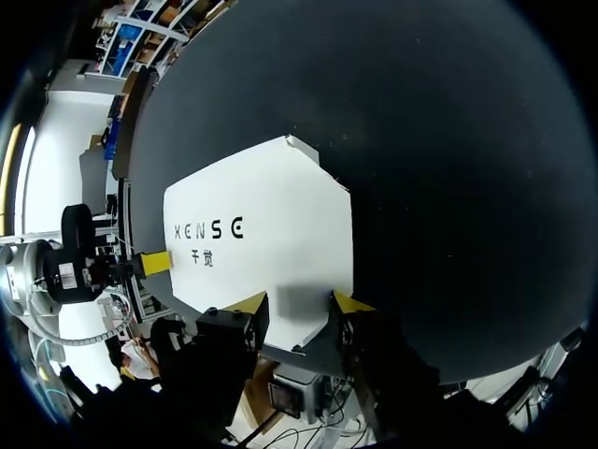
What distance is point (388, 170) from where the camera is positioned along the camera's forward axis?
12.0cm

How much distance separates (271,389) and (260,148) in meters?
1.11

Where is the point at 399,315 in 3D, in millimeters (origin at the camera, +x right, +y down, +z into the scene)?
(70, 65, 118)

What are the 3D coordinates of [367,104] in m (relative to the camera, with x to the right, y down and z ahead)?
(0.050, -0.091, 0.122)

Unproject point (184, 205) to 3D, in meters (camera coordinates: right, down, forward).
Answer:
(-0.127, -0.021, 0.186)

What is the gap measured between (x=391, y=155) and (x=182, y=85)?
44.1 centimetres

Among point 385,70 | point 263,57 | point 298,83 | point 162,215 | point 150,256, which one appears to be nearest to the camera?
point 385,70

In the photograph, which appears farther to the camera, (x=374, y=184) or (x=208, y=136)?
(x=208, y=136)

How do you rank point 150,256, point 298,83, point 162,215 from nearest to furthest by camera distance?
1. point 298,83
2. point 150,256
3. point 162,215

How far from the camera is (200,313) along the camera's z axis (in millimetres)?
247

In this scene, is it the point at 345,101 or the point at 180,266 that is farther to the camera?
the point at 180,266

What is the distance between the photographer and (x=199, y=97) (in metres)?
0.24

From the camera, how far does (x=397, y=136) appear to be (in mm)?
114

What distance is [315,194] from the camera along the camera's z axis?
11.4 centimetres

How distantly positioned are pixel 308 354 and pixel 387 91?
23.5cm

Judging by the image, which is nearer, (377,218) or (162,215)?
(377,218)

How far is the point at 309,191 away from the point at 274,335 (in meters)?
0.11

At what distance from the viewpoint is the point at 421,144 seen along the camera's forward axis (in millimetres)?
106

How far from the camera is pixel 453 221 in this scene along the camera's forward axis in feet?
0.33

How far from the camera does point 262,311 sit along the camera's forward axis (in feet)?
0.31

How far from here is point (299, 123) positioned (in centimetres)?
15.2

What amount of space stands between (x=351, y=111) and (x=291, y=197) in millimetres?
83

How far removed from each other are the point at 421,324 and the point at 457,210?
0.08 meters
